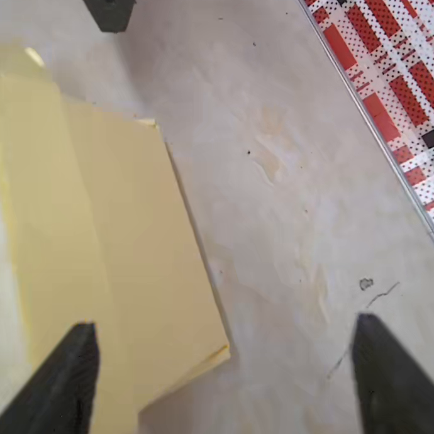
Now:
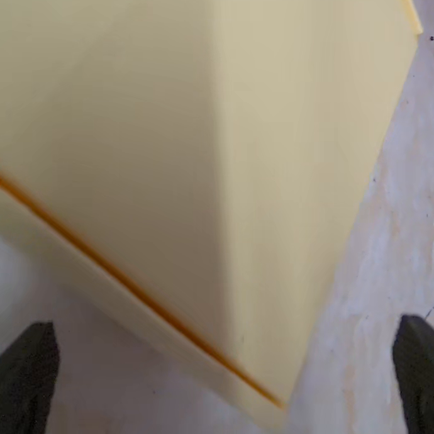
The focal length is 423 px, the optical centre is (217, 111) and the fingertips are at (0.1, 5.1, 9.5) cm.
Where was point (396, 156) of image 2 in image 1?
[240, 246]
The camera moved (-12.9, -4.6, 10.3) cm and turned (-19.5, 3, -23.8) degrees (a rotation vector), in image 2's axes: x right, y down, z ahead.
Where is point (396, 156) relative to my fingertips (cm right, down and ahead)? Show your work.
In image 1: (240, 246)
Lens distortion: small
Corrected for the turn = (240, 246) rotated by (19.5, -3, 23.8) degrees = (193, 95)
Parallax in x = 193 - 396 = -203 px
Pixels from centre = 193 - 217 = -24 px
Depth = (focal length · move right - pixels from centre · move ahead) / parallax = (423 · (-12.9) - (-24) · 10.3) / (-203) = (-5456.7 - (-247.2)) / (-203) = -5209.5 / (-203) = 25.7 cm
Right of the camera = (x - centre x) · depth / focal length = (396 - 217) · 25.7 / 423 = 10.9 cm
Down from the camera = (y - centre y) · depth / focal length = (156 - 111) · 25.7 / 423 = 2.7 cm
From the fingertips = (right, down, depth) - fingertips = (10.9, 2.7, 25.7) - (0.1, 5.1, 9.5) = (10.8, -2.4, 16.2) cm
If I closed now, would that point be between the fingertips? no
